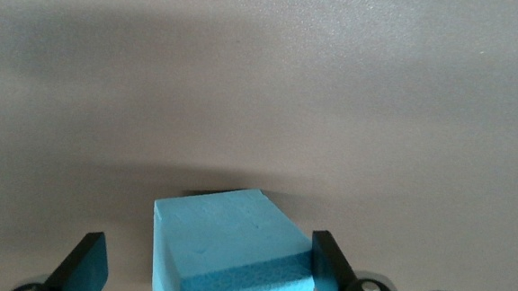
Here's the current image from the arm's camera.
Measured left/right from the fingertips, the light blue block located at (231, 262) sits 0.4 inches to the right.
